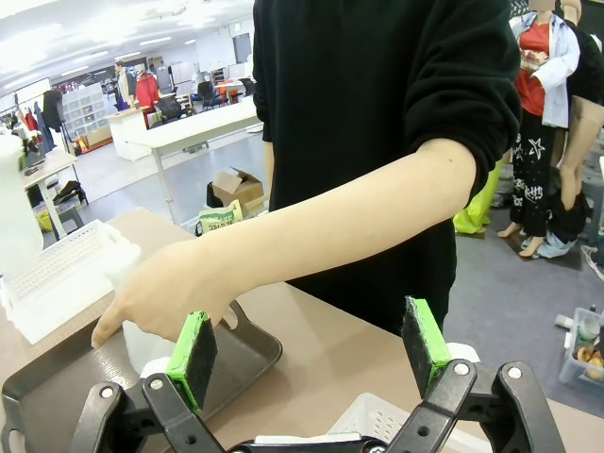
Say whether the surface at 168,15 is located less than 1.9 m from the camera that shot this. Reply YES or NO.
NO.

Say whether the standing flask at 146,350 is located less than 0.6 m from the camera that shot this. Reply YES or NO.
YES.

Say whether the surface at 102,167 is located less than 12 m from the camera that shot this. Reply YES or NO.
YES.

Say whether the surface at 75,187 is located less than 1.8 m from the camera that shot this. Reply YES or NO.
NO.

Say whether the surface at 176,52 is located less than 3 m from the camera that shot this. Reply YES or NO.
NO.

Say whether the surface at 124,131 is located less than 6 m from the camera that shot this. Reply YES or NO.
YES.

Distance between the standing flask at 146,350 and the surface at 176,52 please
Roughly 6.4 m in a straight line.

